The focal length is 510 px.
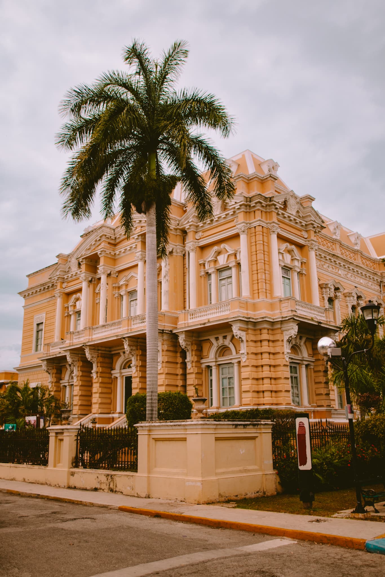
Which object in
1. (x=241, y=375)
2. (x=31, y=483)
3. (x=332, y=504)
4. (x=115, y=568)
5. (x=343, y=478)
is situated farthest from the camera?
(x=241, y=375)

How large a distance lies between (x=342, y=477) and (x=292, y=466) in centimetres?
188

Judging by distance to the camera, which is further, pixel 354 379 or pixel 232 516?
pixel 354 379

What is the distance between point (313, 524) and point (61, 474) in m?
8.94

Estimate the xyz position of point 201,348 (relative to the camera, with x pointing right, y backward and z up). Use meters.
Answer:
(0.44, -24.98, -2.97)

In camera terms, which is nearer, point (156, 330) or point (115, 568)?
point (115, 568)

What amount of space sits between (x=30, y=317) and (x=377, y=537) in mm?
34739

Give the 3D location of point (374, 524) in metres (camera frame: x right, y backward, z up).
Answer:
(2.95, -8.23, -3.84)

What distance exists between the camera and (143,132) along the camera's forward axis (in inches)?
653

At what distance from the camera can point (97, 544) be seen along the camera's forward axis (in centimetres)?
731

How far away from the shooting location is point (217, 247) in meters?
25.4

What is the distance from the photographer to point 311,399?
78.6 ft

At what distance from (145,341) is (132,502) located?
15210 mm

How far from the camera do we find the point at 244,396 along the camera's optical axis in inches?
859

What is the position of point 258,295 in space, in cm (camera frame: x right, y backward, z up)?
(300, -2302, -33)

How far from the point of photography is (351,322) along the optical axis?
1828 cm

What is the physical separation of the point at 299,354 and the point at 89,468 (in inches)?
495

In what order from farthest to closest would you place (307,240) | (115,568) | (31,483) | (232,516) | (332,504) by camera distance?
(307,240), (31,483), (332,504), (232,516), (115,568)

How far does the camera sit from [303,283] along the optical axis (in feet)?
85.3

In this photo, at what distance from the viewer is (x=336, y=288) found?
29.6 meters

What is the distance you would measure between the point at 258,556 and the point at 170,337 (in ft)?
60.8

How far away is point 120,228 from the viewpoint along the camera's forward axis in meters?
30.6

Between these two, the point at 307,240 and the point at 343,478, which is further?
the point at 307,240
